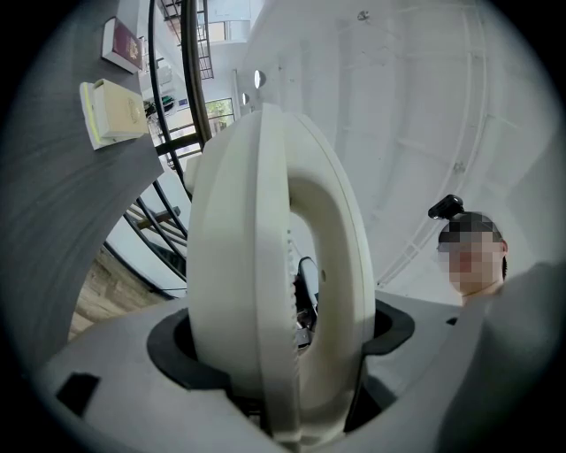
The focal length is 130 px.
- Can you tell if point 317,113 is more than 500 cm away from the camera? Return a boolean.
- False
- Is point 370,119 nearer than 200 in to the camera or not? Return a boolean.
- True
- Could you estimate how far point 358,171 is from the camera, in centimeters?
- Roughly 256.4 cm.
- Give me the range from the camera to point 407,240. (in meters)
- Roughly 1.838 m.
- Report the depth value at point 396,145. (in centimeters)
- Roughly 163.4 cm.
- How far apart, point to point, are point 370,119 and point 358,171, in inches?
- Roughly 43.2 in.
